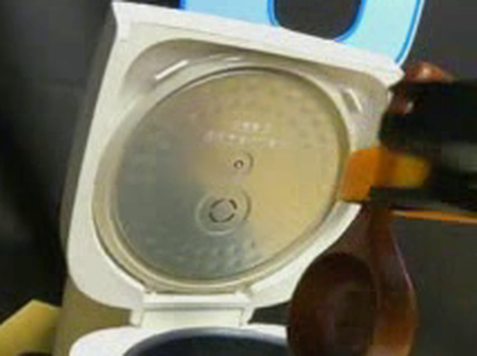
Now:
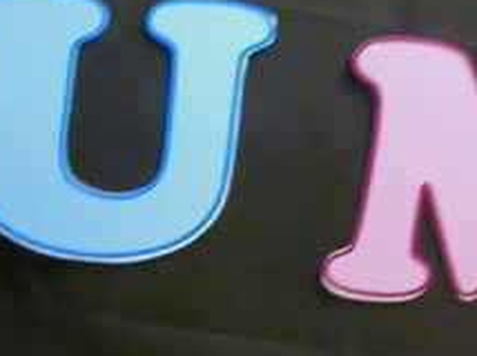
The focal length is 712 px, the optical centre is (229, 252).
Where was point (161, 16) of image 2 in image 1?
out of view
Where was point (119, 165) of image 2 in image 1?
[318, 19]
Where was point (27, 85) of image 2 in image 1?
out of view
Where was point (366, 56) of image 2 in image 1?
out of view
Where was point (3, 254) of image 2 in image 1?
hidden
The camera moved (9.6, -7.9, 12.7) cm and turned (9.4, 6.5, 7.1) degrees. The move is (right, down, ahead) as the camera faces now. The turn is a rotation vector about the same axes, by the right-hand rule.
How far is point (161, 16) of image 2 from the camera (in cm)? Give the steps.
Match in image 1: out of view, so can't triangulate
Depth ≈ 70.5 cm
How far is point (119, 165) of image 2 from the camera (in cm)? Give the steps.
Match in image 1: (318, 19)
Lens distortion: too large to triangulate
Depth ≈ 72.7 cm
